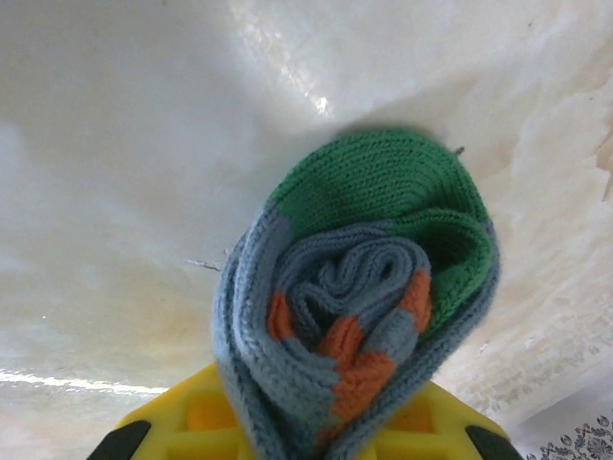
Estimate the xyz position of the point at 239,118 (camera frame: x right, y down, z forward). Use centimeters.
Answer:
(-1.1, -1.8, 6.3)

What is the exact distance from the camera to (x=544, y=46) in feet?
0.251

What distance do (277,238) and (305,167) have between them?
0.014 m

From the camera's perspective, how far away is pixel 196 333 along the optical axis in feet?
0.331

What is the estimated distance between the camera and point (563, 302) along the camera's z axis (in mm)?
208

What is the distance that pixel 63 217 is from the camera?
63mm

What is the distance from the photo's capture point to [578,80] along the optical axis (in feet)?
0.286

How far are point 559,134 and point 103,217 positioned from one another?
0.348 ft

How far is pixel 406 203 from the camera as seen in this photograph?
82mm

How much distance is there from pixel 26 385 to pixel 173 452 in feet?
0.194

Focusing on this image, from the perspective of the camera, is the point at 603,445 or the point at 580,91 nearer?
the point at 580,91

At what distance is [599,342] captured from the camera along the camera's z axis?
1.109ft

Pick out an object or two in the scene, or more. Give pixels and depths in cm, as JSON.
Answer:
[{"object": "rolled-up blue-teal sock", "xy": [359, 293], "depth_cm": 7.5}]

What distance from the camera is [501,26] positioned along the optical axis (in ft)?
0.228

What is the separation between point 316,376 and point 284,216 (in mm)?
29

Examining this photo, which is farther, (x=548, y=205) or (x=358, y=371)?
(x=548, y=205)

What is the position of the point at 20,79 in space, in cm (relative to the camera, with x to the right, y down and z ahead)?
(-3.5, -1.9, 4.8)

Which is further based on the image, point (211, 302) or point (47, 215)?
point (211, 302)
